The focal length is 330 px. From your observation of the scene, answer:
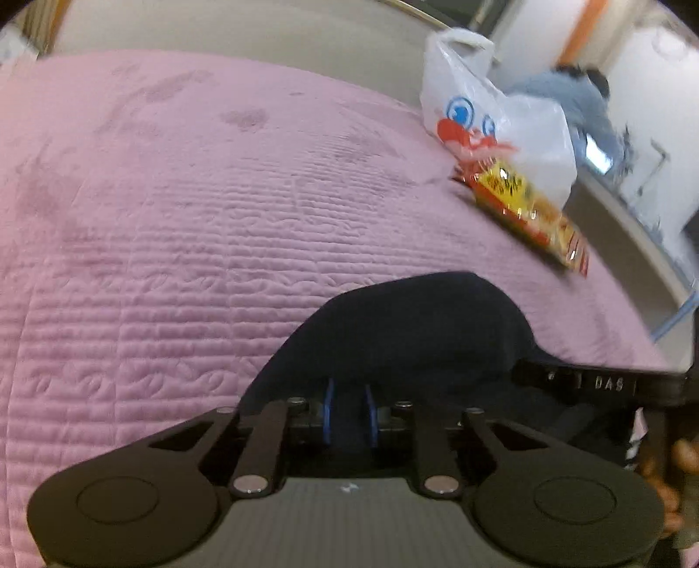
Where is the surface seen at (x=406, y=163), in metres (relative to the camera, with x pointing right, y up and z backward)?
(0.086, 0.230, -0.455)

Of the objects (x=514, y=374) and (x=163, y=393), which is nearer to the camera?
(x=163, y=393)

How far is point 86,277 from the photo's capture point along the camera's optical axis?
151 mm

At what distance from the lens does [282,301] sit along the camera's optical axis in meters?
0.203

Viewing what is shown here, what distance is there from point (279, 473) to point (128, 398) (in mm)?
110

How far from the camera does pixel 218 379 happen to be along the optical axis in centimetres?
15.5

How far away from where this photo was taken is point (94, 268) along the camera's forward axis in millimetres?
157

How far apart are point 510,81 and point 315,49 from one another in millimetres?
1118

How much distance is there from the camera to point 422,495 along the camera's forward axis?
5.7cm

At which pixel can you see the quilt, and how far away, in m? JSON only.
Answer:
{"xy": [175, 227], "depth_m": 0.204}

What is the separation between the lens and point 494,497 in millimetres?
53

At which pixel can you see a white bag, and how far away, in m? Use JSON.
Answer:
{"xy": [494, 114], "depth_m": 0.585}

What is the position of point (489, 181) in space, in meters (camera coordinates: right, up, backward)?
(0.206, 0.197, -0.424)

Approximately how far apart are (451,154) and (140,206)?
2.038 feet

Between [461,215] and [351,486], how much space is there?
41.2 cm

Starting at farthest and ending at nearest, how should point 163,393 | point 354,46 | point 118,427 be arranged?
point 354,46, point 163,393, point 118,427

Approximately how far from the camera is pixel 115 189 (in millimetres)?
200

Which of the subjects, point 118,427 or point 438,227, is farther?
point 438,227

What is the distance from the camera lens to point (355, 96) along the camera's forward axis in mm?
662

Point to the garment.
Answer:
(406, 323)
